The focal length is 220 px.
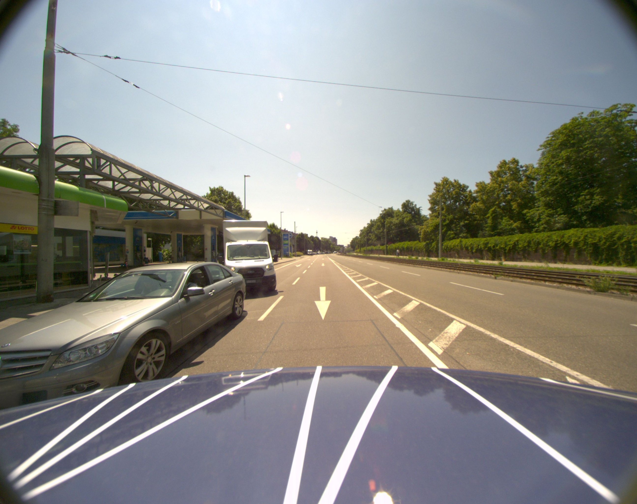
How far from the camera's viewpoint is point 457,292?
8.61 m

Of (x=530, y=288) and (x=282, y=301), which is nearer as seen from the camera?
(x=282, y=301)

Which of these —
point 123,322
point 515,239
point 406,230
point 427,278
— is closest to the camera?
point 123,322

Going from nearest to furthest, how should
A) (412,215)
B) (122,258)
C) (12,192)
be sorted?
(12,192)
(122,258)
(412,215)

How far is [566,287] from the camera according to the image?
9.73 m

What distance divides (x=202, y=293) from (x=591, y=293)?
12252 millimetres

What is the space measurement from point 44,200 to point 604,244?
103 feet

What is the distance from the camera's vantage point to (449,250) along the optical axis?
36646 mm

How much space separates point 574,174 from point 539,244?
6.81 metres

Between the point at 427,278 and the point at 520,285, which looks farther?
the point at 427,278

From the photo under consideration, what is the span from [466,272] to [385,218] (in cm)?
6652

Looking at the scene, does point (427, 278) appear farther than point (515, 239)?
No

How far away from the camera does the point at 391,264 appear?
2747 centimetres

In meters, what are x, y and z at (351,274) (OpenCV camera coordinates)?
(2.25, 1.41, 15.80)

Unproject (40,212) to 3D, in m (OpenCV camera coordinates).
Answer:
(-8.53, -1.29, 6.83)

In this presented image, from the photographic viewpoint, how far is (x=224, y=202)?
49.0 m

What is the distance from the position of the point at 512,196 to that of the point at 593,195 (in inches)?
524

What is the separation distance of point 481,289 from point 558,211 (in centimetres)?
2344

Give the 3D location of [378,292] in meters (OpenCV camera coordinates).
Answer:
(2.35, 1.51, 8.96)

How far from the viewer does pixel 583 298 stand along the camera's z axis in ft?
24.7

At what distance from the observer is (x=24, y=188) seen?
6524 millimetres

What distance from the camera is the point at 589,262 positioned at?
17955 millimetres

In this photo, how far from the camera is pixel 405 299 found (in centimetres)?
753
